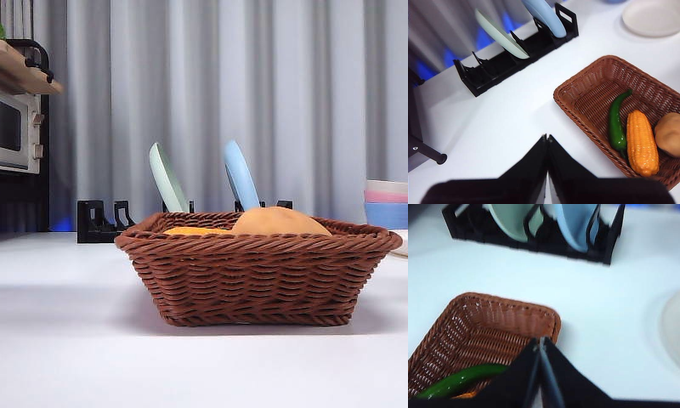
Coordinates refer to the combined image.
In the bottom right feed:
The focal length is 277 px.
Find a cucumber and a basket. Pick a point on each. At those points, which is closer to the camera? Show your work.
Cucumber: at (461, 380), depth ≈ 39.0 cm
Basket: at (486, 335), depth ≈ 47.7 cm
Compare the depths: 39.0 < 47.7
Answer: cucumber
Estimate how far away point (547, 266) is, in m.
0.614
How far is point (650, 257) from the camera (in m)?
0.606
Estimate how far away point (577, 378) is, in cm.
9.0
